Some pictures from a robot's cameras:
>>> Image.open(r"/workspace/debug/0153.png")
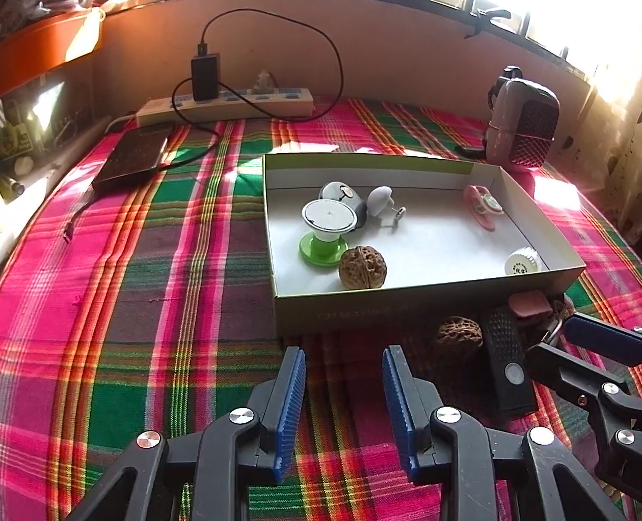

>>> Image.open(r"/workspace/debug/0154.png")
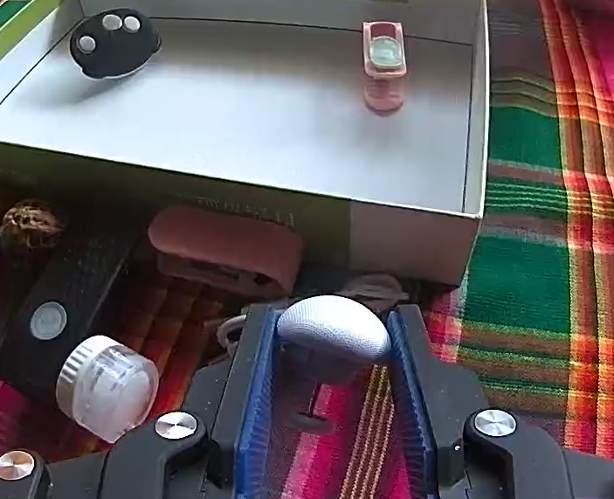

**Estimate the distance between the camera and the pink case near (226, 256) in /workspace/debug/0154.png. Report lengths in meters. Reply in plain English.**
The pink case near (226, 256) in /workspace/debug/0154.png appears at a camera distance of 0.16 meters.

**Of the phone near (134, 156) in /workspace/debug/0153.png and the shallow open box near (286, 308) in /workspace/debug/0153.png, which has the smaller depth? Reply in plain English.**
Comparing how far the phone near (134, 156) in /workspace/debug/0153.png and the shallow open box near (286, 308) in /workspace/debug/0153.png are from the camera, the nearer is the shallow open box.

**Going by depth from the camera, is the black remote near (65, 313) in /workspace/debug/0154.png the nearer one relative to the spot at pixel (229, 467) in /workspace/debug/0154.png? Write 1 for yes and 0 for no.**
0

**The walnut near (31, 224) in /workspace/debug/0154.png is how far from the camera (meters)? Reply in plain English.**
The walnut near (31, 224) in /workspace/debug/0154.png is at a depth of 0.16 meters.

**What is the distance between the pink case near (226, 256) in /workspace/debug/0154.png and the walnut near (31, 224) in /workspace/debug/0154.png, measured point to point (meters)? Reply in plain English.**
The segment joining the pink case near (226, 256) in /workspace/debug/0154.png and the walnut near (31, 224) in /workspace/debug/0154.png has a length of 0.07 meters.

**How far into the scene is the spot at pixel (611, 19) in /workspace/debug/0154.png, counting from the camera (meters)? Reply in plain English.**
From the lens, the spot at pixel (611, 19) in /workspace/debug/0154.png is about 0.27 meters away.

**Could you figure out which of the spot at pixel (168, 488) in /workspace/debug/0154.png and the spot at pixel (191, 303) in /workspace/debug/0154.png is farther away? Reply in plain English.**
Ranking the spot at pixel (168, 488) in /workspace/debug/0154.png and the spot at pixel (191, 303) in /workspace/debug/0154.png by depth, the farther comes out as the spot at pixel (191, 303) in /workspace/debug/0154.png.

